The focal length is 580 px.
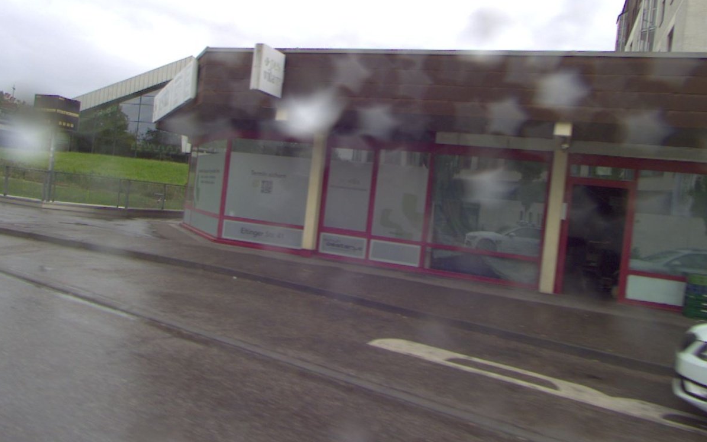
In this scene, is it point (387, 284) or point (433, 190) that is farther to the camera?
point (433, 190)

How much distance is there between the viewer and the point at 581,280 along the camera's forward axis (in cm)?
1594

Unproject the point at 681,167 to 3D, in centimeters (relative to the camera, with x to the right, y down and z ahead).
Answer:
(603, -95, 1099)

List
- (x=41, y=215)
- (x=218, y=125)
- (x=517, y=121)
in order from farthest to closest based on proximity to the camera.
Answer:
(x=41, y=215)
(x=218, y=125)
(x=517, y=121)

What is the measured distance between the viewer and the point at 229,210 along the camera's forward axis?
14.1m

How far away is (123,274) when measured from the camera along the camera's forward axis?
8717mm

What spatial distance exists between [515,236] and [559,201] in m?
1.11

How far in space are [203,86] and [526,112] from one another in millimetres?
6400

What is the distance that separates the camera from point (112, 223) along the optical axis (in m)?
16.4

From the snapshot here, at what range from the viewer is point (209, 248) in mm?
12315

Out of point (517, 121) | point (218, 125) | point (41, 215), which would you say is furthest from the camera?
point (41, 215)

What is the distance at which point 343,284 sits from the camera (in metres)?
9.52

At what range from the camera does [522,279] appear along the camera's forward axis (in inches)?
468

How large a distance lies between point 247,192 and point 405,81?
527 cm

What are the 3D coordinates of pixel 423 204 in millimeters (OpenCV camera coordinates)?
(1491, -340, 12536)

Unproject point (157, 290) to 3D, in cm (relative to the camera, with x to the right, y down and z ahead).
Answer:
(-273, 92, 802)

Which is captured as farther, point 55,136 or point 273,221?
point 55,136

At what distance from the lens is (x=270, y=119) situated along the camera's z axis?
13.3 m

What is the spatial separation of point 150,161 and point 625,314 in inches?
2443

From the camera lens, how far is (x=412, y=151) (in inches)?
497

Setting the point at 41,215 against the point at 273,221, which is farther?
the point at 41,215

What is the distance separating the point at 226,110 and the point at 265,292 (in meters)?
5.27

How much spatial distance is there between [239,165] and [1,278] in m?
6.85
